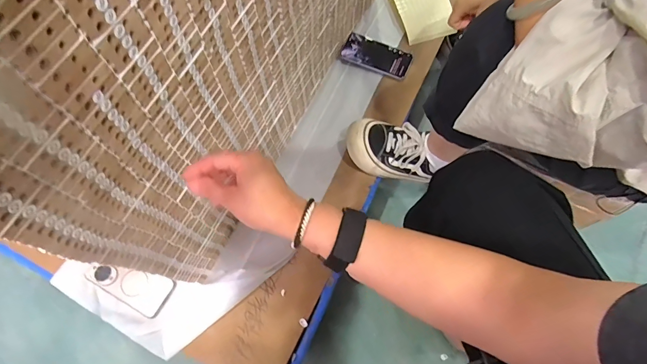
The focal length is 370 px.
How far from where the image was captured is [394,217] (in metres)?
0.916

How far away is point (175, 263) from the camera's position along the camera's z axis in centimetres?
57.4

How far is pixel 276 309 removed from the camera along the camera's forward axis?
0.693m

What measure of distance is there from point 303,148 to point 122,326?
1.642 feet

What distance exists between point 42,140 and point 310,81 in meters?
0.596

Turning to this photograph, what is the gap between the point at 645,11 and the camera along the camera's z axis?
1.057 feet

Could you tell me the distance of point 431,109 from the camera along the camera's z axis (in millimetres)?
589

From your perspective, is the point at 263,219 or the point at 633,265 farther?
the point at 633,265

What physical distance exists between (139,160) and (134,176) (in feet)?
0.061

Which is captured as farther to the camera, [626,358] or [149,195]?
[149,195]

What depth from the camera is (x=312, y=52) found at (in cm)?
73.7

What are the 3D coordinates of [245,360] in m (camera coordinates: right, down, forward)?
(-0.141, 0.322, 0.658)

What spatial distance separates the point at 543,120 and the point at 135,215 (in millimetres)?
459

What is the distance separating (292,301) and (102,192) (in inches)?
17.15

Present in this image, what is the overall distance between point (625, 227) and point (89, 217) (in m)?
1.136

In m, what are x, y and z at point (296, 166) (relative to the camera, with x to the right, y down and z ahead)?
(-0.061, -0.034, 0.814)

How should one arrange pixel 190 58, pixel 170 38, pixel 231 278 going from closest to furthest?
pixel 170 38, pixel 190 58, pixel 231 278

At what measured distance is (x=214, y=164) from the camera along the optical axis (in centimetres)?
37.7

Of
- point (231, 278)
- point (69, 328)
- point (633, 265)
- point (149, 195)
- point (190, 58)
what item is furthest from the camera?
point (633, 265)

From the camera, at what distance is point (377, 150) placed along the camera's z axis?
2.416 ft

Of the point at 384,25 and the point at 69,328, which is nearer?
the point at 69,328

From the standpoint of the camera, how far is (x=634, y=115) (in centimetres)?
34.6

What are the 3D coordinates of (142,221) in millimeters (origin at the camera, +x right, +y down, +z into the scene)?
(-219, 48, 441)
